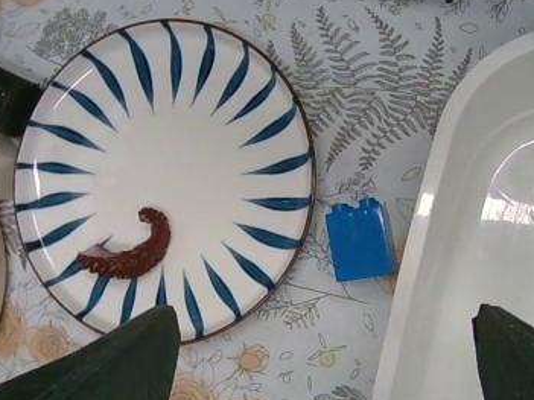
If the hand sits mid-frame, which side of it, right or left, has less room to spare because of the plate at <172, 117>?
left
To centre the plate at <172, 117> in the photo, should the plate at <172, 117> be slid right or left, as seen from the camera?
right
